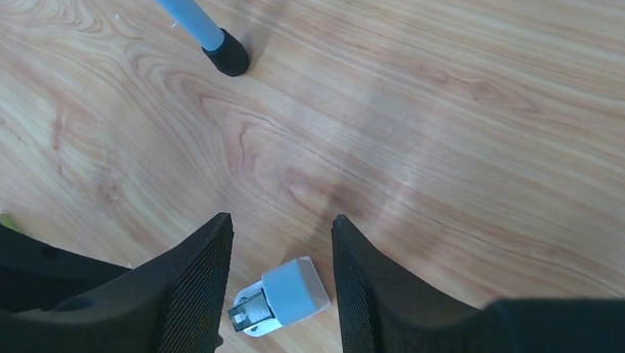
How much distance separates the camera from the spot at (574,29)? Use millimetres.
about 172 mm
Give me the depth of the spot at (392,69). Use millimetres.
about 211 mm
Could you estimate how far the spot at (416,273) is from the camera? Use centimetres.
about 20.9 cm
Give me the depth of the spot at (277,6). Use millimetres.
about 245 mm
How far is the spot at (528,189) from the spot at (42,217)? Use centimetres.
about 38.7 cm
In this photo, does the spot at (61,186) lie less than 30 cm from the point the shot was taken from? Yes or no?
no
